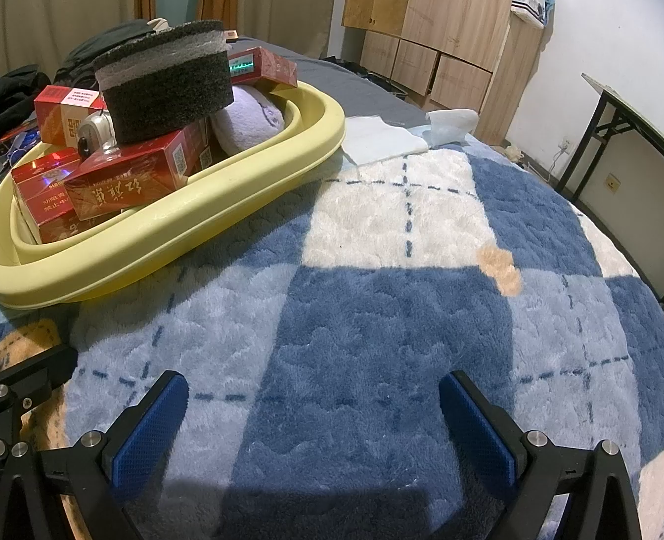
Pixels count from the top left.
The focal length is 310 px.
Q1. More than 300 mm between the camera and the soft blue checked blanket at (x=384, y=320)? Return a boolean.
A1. false

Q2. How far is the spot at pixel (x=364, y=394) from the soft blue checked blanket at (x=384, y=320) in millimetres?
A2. 34 mm

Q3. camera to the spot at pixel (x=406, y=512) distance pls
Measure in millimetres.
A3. 78 mm

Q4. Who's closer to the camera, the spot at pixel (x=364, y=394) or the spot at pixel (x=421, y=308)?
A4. the spot at pixel (x=364, y=394)

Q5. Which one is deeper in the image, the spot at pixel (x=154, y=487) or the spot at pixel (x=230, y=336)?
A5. the spot at pixel (x=230, y=336)

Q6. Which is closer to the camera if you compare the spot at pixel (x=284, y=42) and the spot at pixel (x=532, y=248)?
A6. the spot at pixel (x=532, y=248)

